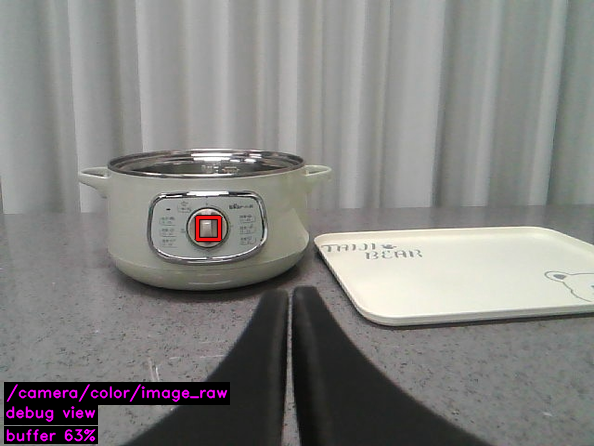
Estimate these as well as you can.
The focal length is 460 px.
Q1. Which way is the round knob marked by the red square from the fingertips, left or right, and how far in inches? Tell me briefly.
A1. 2.8 inches left or so.

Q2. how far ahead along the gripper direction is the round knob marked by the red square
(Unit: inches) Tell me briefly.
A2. 11.9 inches forward.

